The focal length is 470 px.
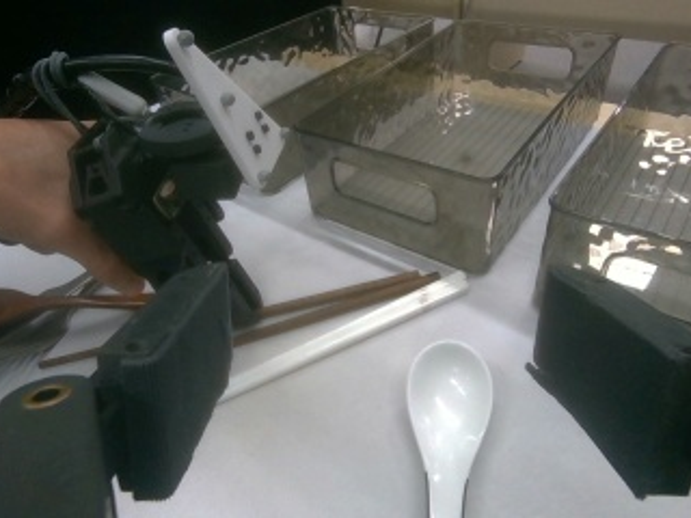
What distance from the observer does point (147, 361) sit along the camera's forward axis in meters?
0.060

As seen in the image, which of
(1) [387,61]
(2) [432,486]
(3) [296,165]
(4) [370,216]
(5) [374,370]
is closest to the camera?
(2) [432,486]

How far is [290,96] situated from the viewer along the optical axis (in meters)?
0.380

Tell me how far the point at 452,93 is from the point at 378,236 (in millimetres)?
244

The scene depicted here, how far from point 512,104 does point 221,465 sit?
42.5 cm

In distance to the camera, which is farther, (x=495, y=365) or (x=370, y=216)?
(x=370, y=216)

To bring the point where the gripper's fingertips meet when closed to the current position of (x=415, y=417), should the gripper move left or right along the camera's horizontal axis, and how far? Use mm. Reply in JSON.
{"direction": "right", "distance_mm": 27}

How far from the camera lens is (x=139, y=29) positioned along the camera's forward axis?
64.3 cm

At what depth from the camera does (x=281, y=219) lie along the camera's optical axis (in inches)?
15.09

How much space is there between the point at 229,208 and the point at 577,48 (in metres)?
0.343

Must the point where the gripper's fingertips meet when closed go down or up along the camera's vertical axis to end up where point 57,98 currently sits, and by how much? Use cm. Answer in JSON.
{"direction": "up", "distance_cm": 8.4}

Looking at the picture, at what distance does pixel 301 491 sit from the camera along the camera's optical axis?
222 mm

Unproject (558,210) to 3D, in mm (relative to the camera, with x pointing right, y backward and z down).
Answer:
(106, -235, -24)

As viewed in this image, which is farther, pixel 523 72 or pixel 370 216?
pixel 523 72

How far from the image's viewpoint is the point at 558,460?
22.0 centimetres

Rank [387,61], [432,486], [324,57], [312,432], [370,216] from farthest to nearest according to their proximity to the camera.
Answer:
[324,57] → [387,61] → [370,216] → [312,432] → [432,486]

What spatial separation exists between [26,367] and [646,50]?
588mm

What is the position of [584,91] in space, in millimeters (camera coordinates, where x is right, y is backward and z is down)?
(182, -359, -128)

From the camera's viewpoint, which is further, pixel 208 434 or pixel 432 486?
pixel 208 434

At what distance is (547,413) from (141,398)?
22.7 cm

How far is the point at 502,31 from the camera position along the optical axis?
1.486ft

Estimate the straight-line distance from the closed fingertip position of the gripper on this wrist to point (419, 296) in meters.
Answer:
0.196

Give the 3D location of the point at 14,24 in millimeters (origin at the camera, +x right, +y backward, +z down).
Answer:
(-404, -563, -286)

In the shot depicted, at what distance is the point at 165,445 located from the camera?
0.208ft

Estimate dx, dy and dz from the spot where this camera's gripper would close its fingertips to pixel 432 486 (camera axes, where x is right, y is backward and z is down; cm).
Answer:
(3.1, -9.6, 9.5)

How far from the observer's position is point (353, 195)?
13.24 inches

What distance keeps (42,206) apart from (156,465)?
0.664ft
